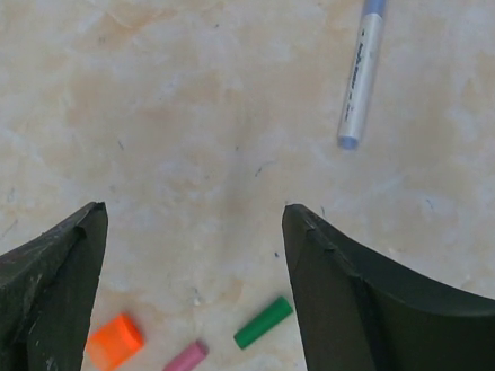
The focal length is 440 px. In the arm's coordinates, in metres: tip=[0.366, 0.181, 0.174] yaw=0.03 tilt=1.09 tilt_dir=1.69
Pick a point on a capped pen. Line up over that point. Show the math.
Capped pen: at (360, 60)
Where the gripper would land: (235, 224)
Offset right in the image: about 0.086 m
Offset up in the image: about 0.110 m
Image right, in the arm's axes = (cos(yaw), sin(yaw)) = (cos(0.03), sin(0.03)) = (1.000, 0.030)
Image up, in the arm's axes = (-sin(yaw), cos(yaw)) = (-0.030, 1.000)
Move = offset right * image right + offset up * image up = 0.086 * (1.000, 0.030) + 0.110 * (-0.030, 1.000) = (0.083, 0.113) m
Goal = tip + move = (0.366, 0.181) + (0.083, 0.113) = (0.449, 0.294) m
Length of the move = sqrt(0.083^2 + 0.113^2) = 0.140 m
Lined up before the move (within 0.02 m)? 0.140 >= 0.02, so no
